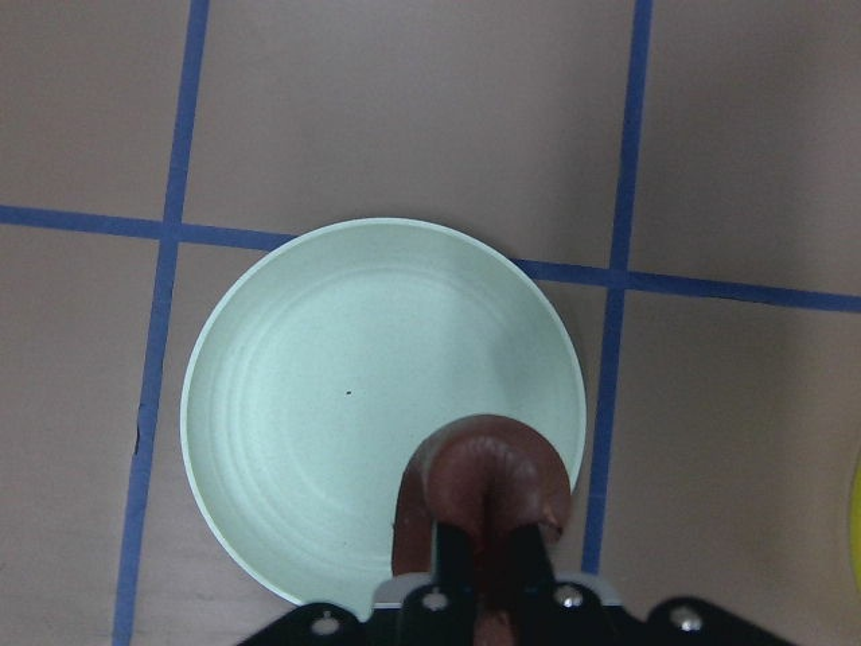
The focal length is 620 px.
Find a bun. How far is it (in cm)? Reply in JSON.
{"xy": [491, 478], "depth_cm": 15.8}
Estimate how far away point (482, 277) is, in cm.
32.3
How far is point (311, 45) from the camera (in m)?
0.34
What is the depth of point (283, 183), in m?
0.33
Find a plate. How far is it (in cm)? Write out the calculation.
Location: (337, 403)
Edges: (199, 509), (542, 294)
Size in pixels = √((542 − 199)² + (509 − 294)²) = 405 px
Physical size ≈ 19.8 cm
Depth = focal length × physical size / size in pixels = 620 × 19.8 / 405 = 30.3 cm
